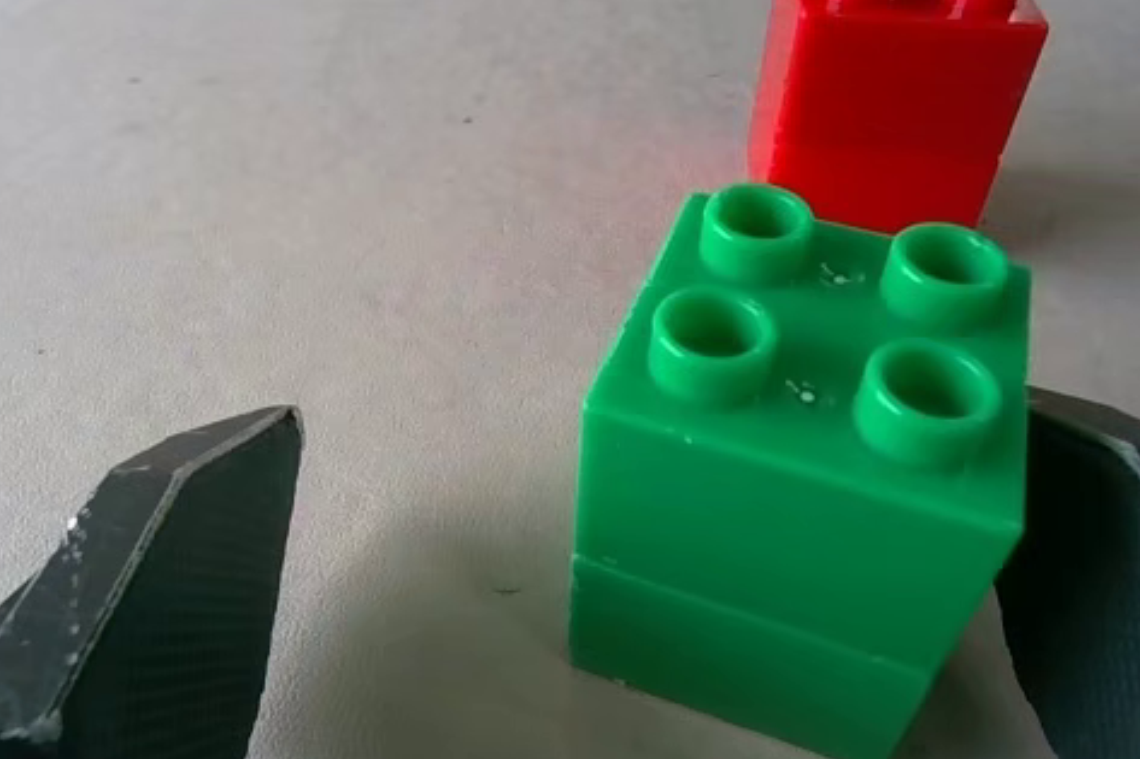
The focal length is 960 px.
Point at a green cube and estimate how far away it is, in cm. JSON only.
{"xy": [806, 410], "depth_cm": 6.9}
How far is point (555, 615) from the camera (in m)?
0.099
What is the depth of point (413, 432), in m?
0.117
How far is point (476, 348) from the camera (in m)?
0.128
